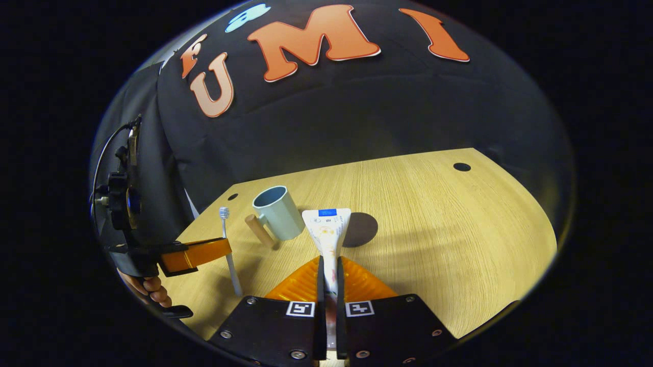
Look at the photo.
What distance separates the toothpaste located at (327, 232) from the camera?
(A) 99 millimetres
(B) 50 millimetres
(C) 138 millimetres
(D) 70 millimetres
C
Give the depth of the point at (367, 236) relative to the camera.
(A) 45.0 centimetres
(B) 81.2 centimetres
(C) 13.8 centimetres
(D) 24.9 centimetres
D
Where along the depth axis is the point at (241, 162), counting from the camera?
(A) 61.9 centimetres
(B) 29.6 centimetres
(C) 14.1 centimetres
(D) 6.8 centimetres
A
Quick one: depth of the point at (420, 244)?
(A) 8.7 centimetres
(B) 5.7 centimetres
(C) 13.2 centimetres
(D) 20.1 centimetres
D
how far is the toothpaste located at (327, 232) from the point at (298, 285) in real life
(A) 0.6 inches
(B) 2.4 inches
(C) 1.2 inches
B
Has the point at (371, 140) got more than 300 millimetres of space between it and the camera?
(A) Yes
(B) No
A
